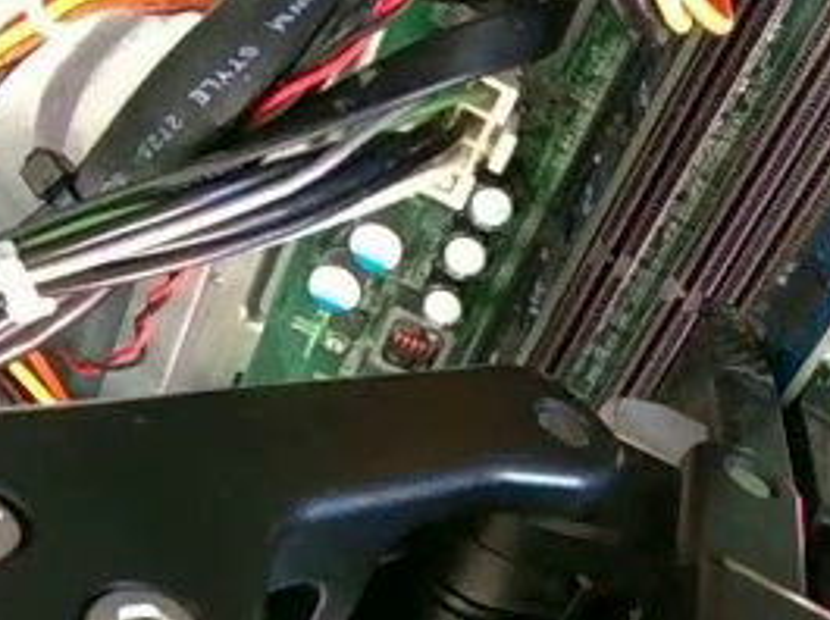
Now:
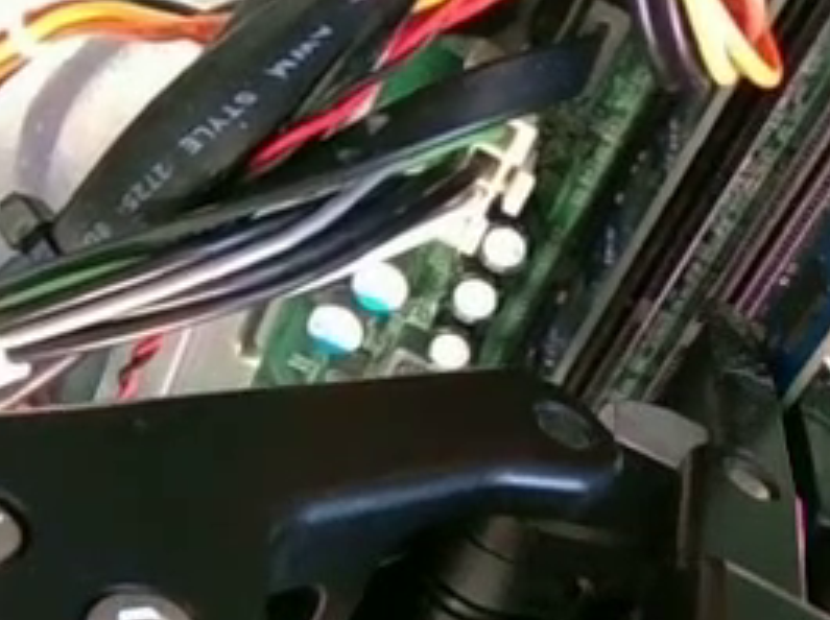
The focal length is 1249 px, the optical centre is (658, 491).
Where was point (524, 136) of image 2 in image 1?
[506, 97]
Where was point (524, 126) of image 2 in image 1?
[505, 88]
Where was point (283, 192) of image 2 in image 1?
[285, 138]
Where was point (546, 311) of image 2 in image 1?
[531, 267]
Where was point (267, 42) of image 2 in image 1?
out of view
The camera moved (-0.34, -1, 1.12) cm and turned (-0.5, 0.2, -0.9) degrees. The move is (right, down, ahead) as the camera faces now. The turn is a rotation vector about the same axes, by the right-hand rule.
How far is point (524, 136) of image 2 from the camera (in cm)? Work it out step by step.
In image 1: (506, 97)
Lens distortion: small
With the camera's turn undone = (506, 97) rotated by (0.5, -0.2, 0.9) degrees = (507, 82)
Shift in y = 82 - 136 = -54 px
Pixels from centre = 82 - 491 = -409 px
Depth = (focal length * move down - pixels from centre * move ahead) / shift = (1249 * (-1) - (-409) * 1.12) / (-54) = (-1249 - (-458.08)) / (-54) = -790.92 / (-54) = 14.6 cm
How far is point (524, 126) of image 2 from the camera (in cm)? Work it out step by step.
In image 1: (505, 88)
Lens distortion: small
With the camera's turn undone = (505, 88) rotated by (0.5, -0.2, 0.9) degrees = (507, 73)
Shift in y = 73 - 126 = -53 px
Pixels from centre = 73 - 491 = -418 px
Depth = (focal length * move down - pixels from centre * move ahead) / shift = (1249 * (-1) - (-418) * 1.12) / (-53) = (-1249 - (-468.16)) / (-53) = -780.84 / (-53) = 14.7 cm
